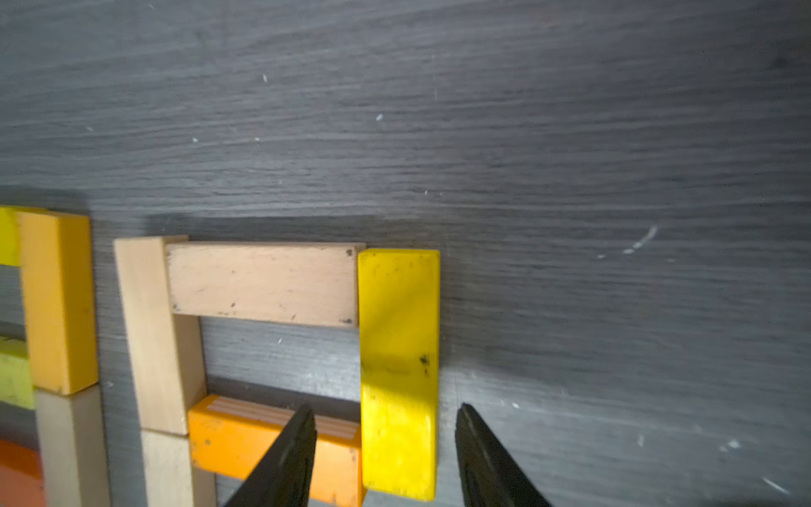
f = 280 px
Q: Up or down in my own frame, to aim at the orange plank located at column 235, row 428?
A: down
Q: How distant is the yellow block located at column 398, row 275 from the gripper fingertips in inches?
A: 1.7 in
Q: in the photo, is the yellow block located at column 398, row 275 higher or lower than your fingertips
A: higher
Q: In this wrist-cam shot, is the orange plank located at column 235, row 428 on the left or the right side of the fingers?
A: left
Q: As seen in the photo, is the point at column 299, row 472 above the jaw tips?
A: no
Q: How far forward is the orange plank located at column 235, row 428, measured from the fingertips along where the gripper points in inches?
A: 0.7 in
